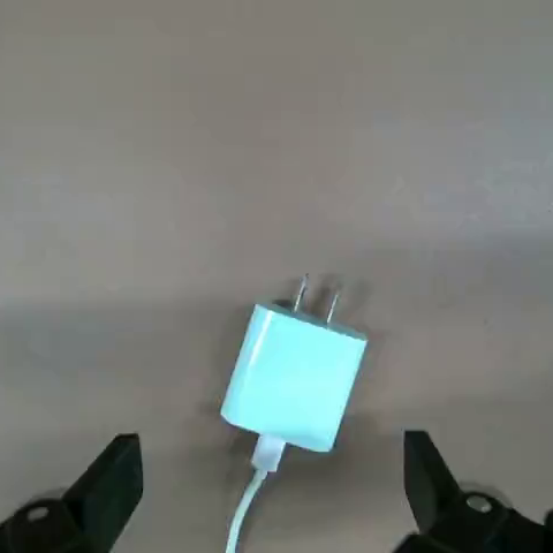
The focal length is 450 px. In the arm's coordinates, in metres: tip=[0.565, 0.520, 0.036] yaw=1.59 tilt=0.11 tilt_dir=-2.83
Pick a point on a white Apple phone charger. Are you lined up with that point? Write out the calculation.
White Apple phone charger: at (294, 378)
Where the gripper would land: (276, 434)
Gap right in the picture ≈ 0.007 m
Gap up in the picture ≈ 0.020 m
Picture right, in the arm's axes = (cos(yaw), sin(yaw)) = (cos(1.59), sin(1.59)) = (-0.019, 1.000)
Picture up, in the arm's axes = (-sin(yaw), cos(yaw)) = (-1.000, -0.019)
Move = gap right * picture right + gap up * picture up = 0.007 * (-0.019, 1.000) + 0.020 * (-1.000, -0.019) = (-0.020, 0.007) m
Target = tip + move = (0.565, 0.520) + (-0.020, 0.007) = (0.545, 0.527) m
Length of the move = sqrt((-0.020)^2 + 0.007^2) = 0.021 m
Lined up (within 0.02 m)? 0.021 >= 0.02, so no
